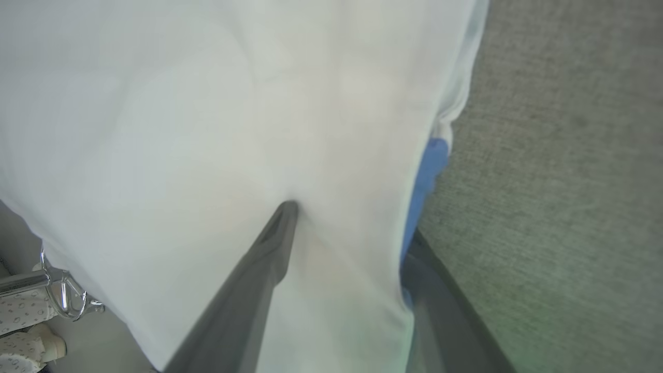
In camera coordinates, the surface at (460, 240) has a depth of 8cm.
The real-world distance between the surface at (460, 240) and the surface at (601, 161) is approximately 4cm.
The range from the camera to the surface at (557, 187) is 7cm.
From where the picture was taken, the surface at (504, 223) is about 7cm away.
